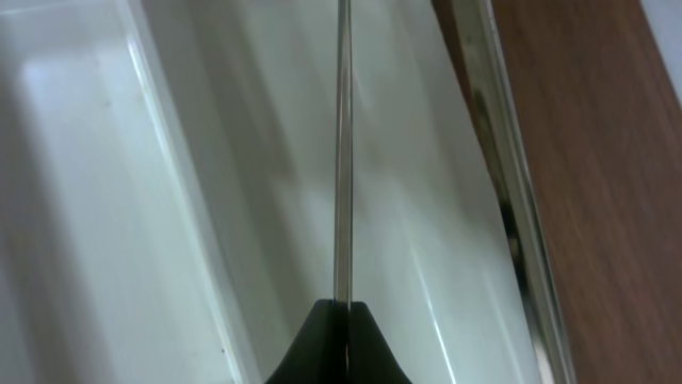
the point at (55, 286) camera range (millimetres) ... 150
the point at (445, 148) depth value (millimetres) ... 197
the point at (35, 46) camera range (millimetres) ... 157
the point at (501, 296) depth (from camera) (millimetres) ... 195
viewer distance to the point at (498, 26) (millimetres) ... 219
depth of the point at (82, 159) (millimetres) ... 158
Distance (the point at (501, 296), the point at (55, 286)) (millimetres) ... 221
